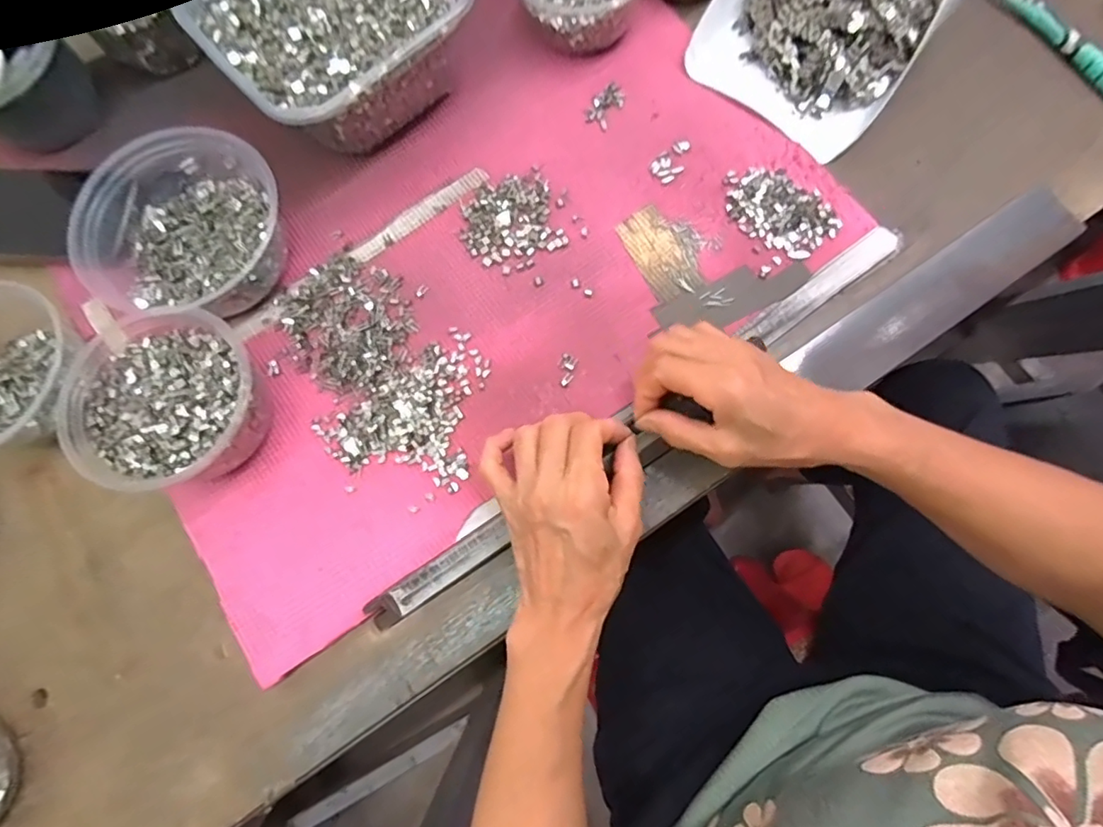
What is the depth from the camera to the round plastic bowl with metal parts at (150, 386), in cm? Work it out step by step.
Opposite edges: (56, 410), (269, 410)
Real span across the view ≈ 14.0 cm
Apparent span = 269 - 56 = 213 px
Focal length ≈ 560 px
Distance from the camera = focal length · real span / apparent span = 560 · 14.0 / 213 = 36.8 cm
